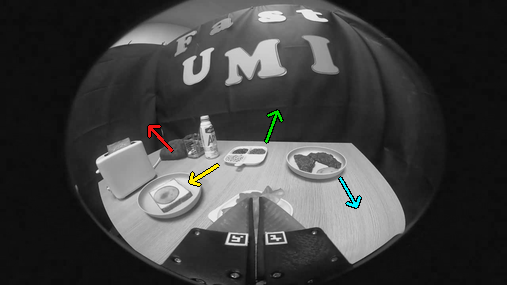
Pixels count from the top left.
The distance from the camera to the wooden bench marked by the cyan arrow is 0.19 m.
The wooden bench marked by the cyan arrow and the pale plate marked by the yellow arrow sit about 0.44 m from each other.
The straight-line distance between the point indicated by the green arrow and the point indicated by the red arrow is 1.19 m.
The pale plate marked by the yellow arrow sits 0.34 m from the camera.
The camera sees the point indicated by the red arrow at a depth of 0.92 m.
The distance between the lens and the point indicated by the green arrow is 0.63 m.
